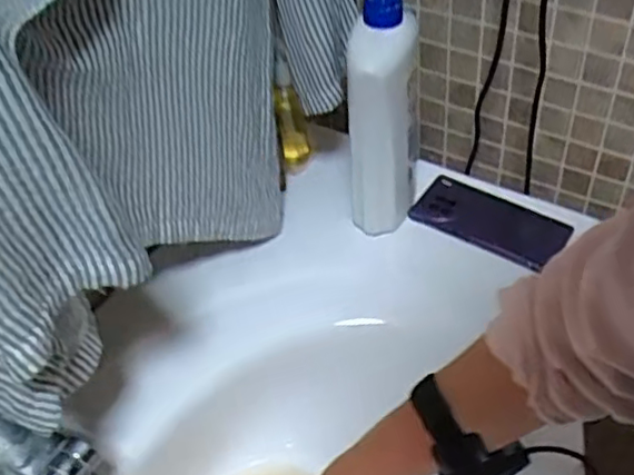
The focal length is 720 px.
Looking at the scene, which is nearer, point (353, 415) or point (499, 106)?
point (353, 415)

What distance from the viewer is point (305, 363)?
2.399 ft

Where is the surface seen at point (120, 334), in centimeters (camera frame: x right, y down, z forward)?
(-18.5, 9.3, 70.6)

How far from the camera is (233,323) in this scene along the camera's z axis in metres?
0.73

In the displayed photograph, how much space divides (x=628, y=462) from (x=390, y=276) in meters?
0.30

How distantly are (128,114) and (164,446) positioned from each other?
1.050 ft

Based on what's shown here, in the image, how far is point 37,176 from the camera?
41.7cm

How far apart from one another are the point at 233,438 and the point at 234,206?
0.23m

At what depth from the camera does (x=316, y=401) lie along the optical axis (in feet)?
2.43

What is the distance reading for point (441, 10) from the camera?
0.90m

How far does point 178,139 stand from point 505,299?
1.132 ft

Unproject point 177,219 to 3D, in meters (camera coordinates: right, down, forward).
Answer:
(-0.128, -0.015, 0.692)

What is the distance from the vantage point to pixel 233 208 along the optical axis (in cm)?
73.3

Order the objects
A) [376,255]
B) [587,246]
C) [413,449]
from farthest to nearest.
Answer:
[376,255] → [413,449] → [587,246]

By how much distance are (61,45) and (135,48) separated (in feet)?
0.27

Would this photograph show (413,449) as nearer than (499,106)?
Yes

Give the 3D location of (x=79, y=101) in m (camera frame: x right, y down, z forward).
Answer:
(-0.171, -0.098, 0.562)

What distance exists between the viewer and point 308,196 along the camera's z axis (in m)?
0.85

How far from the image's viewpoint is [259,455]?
74.2 cm

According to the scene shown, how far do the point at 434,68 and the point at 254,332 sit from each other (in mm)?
426

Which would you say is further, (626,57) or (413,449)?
(626,57)

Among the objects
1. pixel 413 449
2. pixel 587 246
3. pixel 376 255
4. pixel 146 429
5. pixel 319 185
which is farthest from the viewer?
pixel 319 185

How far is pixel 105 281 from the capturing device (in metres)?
0.48
